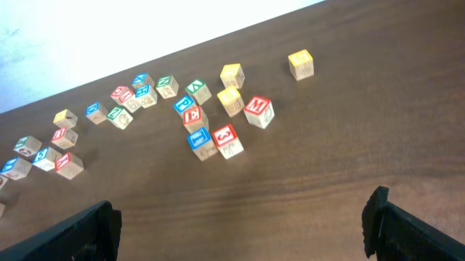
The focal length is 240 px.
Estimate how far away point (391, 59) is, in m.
0.345
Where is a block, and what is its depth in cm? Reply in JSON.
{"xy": [301, 59], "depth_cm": 36.7}
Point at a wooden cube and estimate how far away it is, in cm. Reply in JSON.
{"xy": [229, 97], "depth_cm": 36.7}
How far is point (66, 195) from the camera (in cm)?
40.0
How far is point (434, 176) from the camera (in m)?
0.237
